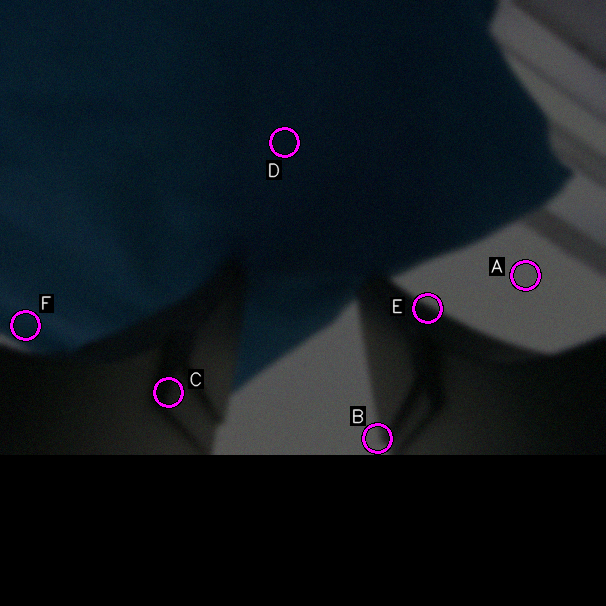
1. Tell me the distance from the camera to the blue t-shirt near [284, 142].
approximately 12.7 centimeters
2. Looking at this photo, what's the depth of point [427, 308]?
approximately 9.8 centimeters
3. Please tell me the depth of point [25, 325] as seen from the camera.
approximately 18.1 centimeters
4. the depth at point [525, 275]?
approximately 16.4 centimeters
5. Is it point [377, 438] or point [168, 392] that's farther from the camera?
point [377, 438]
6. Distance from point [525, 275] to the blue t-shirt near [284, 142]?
approximately 12.2 centimeters
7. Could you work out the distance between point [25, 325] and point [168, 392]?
approximately 15.9 centimeters
